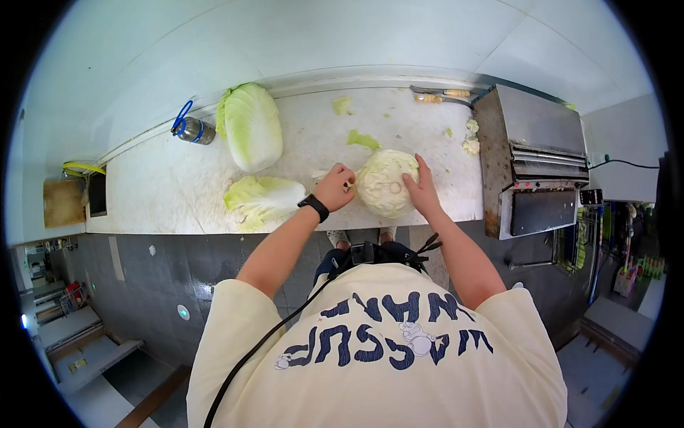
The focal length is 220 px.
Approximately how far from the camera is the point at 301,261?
1.515m

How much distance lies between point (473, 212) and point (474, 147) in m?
0.203

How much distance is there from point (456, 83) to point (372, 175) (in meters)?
0.419

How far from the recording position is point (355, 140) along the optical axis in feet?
1.986

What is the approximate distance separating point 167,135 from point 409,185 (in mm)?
932

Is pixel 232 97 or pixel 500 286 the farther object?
pixel 232 97

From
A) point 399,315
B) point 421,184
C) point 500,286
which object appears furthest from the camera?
point 421,184

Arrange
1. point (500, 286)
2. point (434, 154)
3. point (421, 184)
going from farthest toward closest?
1. point (434, 154)
2. point (421, 184)
3. point (500, 286)

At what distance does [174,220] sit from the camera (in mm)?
683

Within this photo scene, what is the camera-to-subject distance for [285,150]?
2.035 ft

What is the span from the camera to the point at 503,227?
1.643 ft

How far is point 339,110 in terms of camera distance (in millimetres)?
608

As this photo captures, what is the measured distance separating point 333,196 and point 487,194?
0.470 m

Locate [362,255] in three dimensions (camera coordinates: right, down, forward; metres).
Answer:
(0.051, 0.106, 0.487)

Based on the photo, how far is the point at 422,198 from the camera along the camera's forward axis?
0.476 m

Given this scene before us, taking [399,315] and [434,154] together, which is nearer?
[399,315]

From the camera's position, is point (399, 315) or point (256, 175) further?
point (256, 175)

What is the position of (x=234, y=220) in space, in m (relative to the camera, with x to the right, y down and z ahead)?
(-0.348, 0.039, 0.664)

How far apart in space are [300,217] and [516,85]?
802 mm

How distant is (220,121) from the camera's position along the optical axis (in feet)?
1.698

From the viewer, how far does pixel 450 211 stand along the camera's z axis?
607 millimetres

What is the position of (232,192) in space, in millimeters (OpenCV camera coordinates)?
(-327, -49, 610)

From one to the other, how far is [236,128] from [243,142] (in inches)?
1.87
